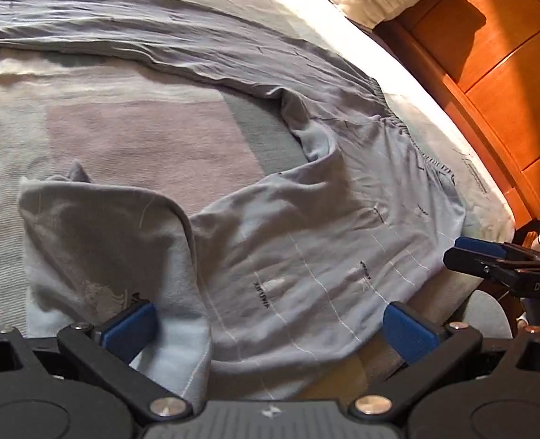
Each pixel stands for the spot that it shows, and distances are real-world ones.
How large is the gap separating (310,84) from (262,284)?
0.300m

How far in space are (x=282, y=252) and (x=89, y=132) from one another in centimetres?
16.8

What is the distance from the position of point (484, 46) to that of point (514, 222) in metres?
0.477

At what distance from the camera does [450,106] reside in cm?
82.6

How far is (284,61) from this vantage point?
436mm

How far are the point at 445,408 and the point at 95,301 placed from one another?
0.159 meters

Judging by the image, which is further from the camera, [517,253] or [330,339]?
[517,253]

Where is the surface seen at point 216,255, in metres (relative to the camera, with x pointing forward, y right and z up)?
(0.222, -0.034, -0.023)

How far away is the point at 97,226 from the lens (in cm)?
16.1

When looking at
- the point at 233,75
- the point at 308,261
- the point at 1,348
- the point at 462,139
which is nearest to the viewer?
the point at 1,348

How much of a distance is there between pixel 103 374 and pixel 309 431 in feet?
0.155

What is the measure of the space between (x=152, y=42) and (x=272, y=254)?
0.250m

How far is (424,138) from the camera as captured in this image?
0.584 meters

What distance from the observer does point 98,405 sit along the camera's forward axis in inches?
2.14

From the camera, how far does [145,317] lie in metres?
0.130

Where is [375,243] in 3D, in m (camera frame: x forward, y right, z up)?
(0.330, 0.103, -0.024)

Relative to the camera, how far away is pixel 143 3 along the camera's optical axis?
34.9 centimetres

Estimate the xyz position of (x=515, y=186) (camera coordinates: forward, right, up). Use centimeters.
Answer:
(73.1, 62.7, 8.5)

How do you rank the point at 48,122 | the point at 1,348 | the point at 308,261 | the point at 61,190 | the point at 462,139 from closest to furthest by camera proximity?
1. the point at 1,348
2. the point at 61,190
3. the point at 48,122
4. the point at 308,261
5. the point at 462,139

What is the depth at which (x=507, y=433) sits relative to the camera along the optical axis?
4.2 cm

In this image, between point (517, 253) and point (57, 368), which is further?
point (517, 253)

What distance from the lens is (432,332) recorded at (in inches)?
3.92

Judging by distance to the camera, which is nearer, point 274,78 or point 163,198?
point 163,198
